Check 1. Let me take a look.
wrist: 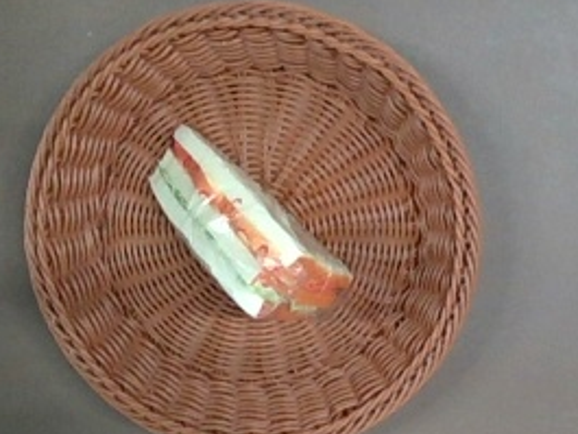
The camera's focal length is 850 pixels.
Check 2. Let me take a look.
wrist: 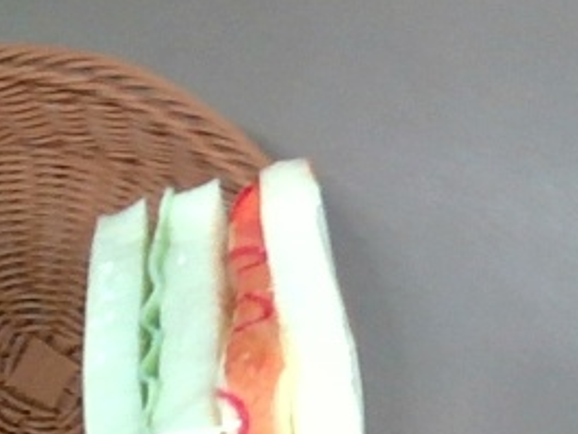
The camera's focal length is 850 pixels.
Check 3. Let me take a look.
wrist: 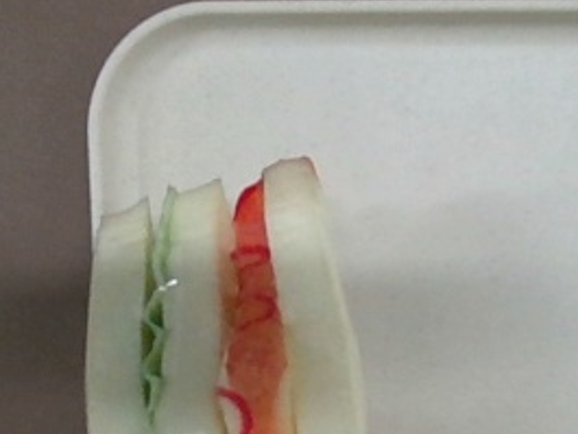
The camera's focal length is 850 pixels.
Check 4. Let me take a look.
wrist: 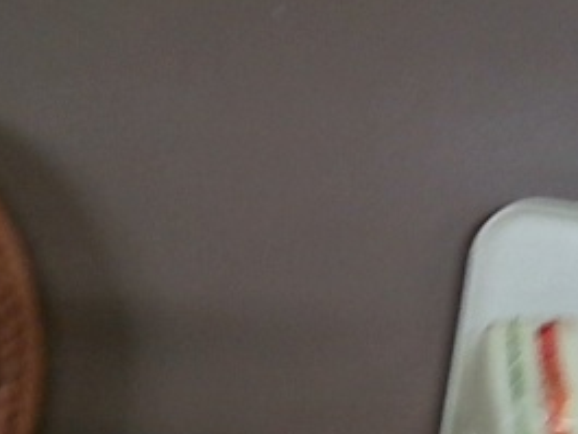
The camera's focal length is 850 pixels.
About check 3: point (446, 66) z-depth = 23.9 cm
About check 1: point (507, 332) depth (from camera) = 59.8 cm
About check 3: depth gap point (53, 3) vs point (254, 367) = 9.5 cm
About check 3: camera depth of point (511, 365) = 23.8 cm
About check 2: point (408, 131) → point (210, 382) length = 28.1 cm
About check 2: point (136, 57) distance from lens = 42.5 cm
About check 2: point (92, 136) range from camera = 39.9 cm
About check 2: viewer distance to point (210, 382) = 16.0 cm
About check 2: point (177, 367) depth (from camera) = 16.4 cm
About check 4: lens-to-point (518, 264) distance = 47.0 cm
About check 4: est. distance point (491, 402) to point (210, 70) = 24.1 cm
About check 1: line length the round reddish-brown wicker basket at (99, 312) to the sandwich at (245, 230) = 15.0 cm
